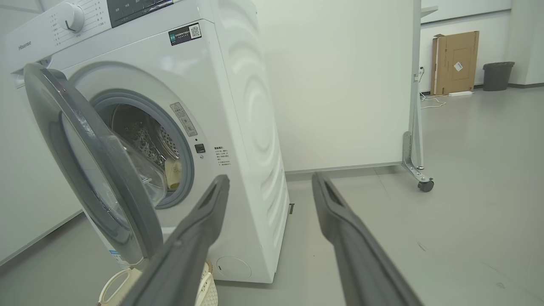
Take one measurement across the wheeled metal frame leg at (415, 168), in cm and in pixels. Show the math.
Physical size ≈ 26.4 cm
Edges: (402, 140), (426, 191)
Size in pixels = √((426 - 402)² + (191 - 140)²) = 56 px
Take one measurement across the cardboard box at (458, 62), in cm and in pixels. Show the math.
Physical size ≈ 53.6 cm
Edges: (432, 62), (476, 63)
Size in pixels = √((476 - 432)² + (63 - 62)²) = 44 px
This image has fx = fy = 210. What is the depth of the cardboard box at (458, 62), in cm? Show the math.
Depth = focal length × physical size / size in pixels = 210 × 53.6 / 44 = 255.8 cm
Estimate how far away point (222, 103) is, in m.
0.42
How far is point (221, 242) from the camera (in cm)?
57.1
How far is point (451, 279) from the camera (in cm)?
54.6
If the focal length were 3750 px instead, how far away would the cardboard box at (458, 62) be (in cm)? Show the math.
Depth = focal length × physical size / size in pixels = 3750 × 53.6 / 44 = 4568.2 cm
